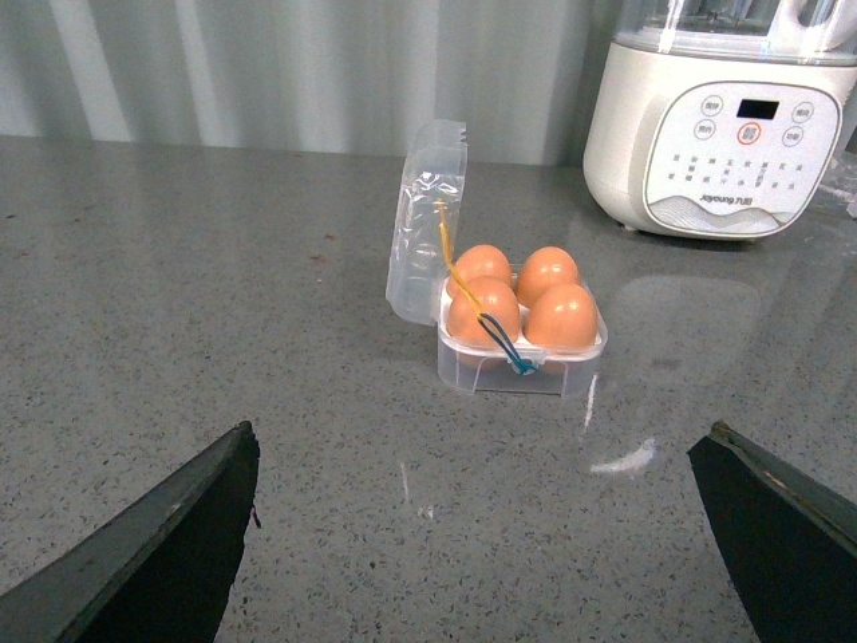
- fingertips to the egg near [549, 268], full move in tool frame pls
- Right 6.9 cm, then down 6.7 cm, then forward 23.6 cm.
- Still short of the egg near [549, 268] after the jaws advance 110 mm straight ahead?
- Yes.
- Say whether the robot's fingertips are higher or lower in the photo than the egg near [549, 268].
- Lower.
